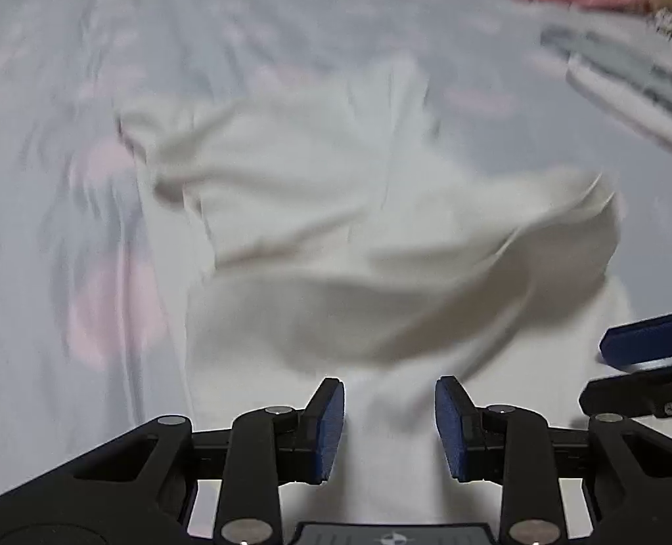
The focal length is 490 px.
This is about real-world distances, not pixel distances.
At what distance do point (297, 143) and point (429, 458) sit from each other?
210mm

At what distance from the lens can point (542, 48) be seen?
579 mm

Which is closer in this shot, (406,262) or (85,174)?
(406,262)

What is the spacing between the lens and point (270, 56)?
1.599 feet

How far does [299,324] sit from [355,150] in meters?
0.146

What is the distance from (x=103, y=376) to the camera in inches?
8.42

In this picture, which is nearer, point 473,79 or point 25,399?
point 25,399

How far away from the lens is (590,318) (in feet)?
0.747

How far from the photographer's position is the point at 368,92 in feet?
1.213

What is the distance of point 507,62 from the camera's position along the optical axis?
20.61 inches

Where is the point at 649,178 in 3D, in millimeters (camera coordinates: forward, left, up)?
(368, -277, 85)

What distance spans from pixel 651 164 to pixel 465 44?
0.284m

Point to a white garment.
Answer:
[362,242]

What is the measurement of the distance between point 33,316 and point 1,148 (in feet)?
0.733

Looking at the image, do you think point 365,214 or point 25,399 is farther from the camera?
point 365,214

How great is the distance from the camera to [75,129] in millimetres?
373

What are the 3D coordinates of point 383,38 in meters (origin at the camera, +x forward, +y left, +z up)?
(0.551, -0.052, 0.287)

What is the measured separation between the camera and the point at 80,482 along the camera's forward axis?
6.8 cm
